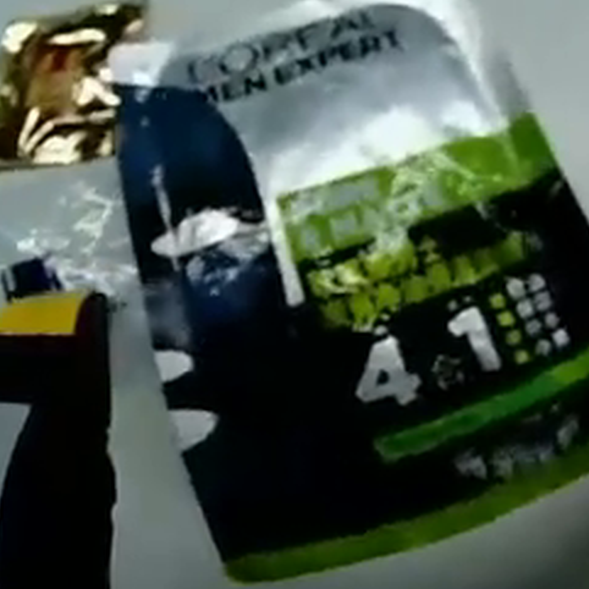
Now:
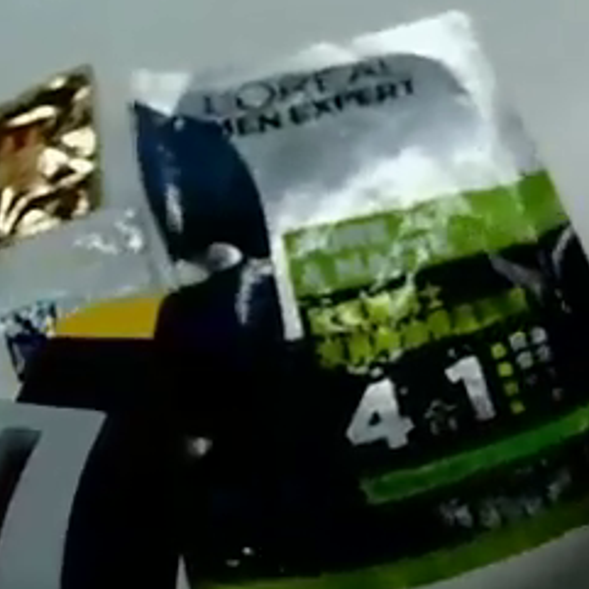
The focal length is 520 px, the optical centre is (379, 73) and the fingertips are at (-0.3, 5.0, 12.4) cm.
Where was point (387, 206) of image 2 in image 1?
[378, 162]
